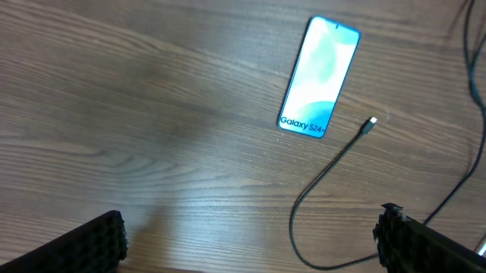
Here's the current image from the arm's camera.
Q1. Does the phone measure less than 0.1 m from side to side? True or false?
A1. true

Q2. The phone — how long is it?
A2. around 0.156 m

